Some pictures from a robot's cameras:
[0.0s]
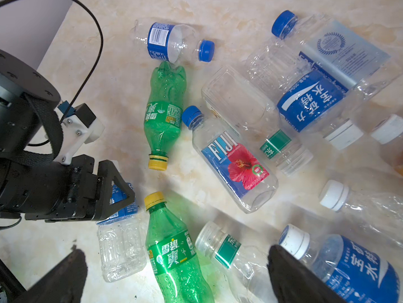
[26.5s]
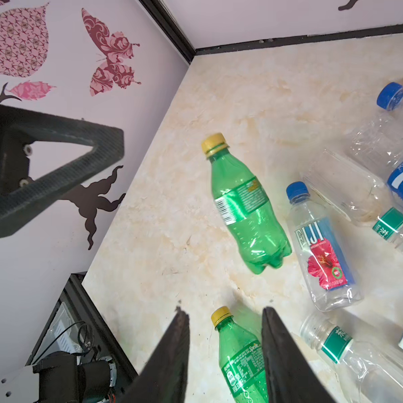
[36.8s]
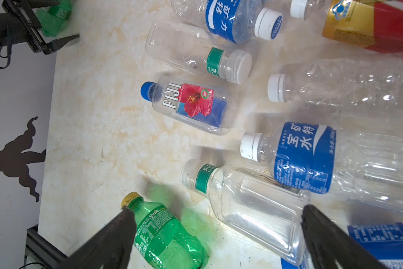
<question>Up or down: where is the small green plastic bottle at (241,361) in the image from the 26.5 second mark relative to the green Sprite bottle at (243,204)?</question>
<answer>down</answer>
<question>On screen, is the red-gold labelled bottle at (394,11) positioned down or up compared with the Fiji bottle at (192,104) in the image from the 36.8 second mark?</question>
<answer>up</answer>
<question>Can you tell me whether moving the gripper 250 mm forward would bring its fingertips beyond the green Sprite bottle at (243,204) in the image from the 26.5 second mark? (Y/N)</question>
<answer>Y</answer>
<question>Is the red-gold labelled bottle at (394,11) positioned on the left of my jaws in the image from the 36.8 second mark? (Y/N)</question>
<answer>N</answer>
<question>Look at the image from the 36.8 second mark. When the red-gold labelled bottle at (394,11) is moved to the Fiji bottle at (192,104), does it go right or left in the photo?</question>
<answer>left</answer>
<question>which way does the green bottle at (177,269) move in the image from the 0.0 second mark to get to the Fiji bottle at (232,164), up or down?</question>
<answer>up</answer>
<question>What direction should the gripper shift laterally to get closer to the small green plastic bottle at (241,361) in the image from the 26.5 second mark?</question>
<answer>right</answer>
